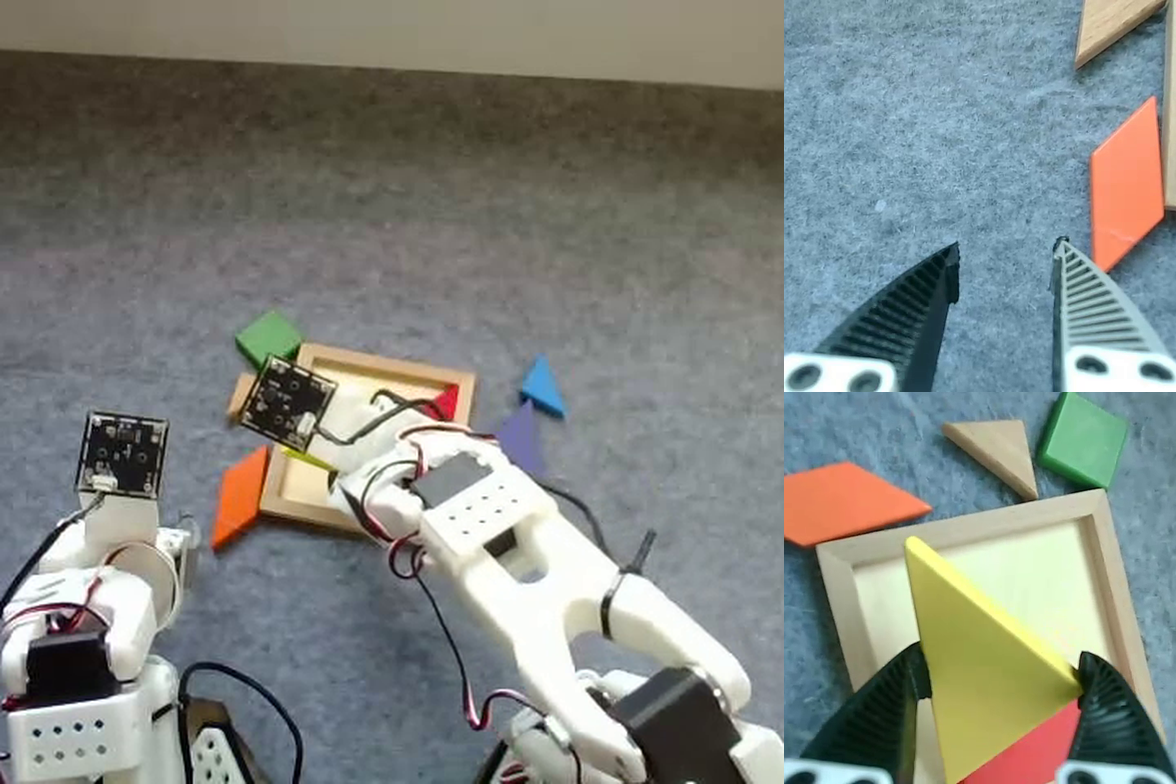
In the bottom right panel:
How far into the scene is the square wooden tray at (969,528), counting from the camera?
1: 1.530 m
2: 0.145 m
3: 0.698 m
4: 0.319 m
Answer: 2: 0.145 m
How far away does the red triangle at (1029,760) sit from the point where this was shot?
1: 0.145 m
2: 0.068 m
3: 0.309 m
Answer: 1: 0.145 m
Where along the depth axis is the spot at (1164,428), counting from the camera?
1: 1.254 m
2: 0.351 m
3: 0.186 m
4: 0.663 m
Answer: 3: 0.186 m
